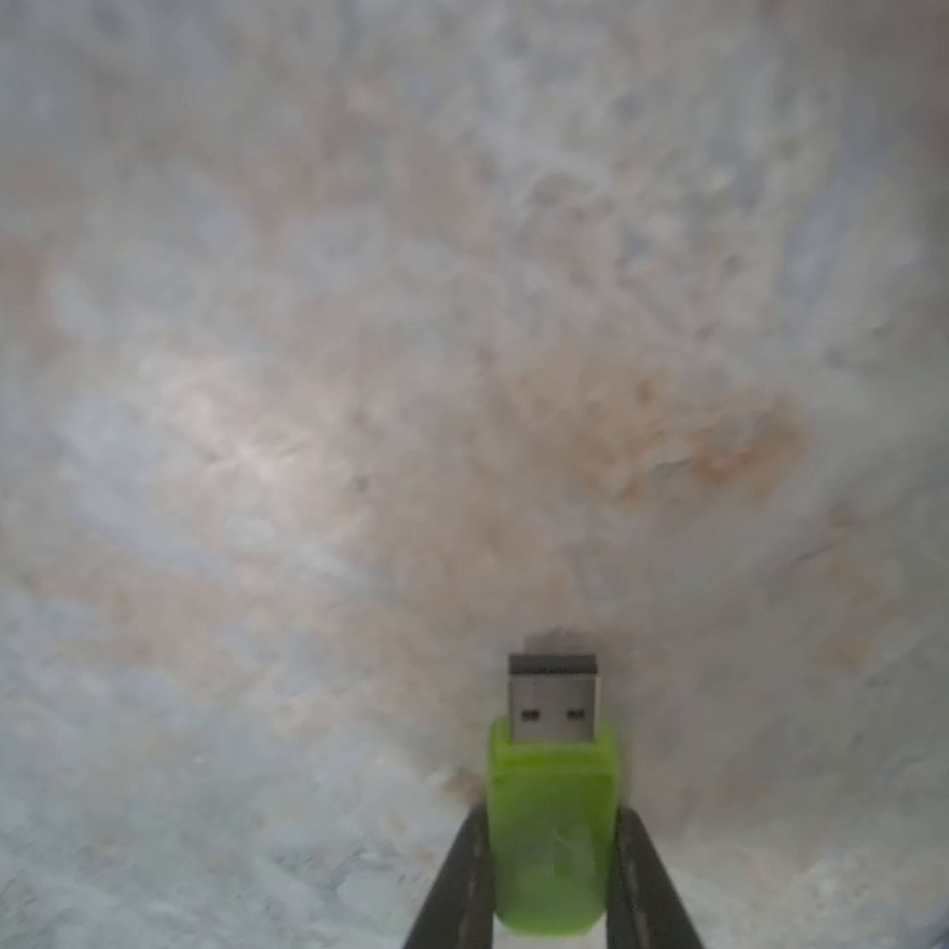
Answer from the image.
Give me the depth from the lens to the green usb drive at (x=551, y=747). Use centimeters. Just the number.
8.1
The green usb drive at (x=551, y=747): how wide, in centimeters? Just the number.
1.8
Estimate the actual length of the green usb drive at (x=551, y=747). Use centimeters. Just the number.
4.3
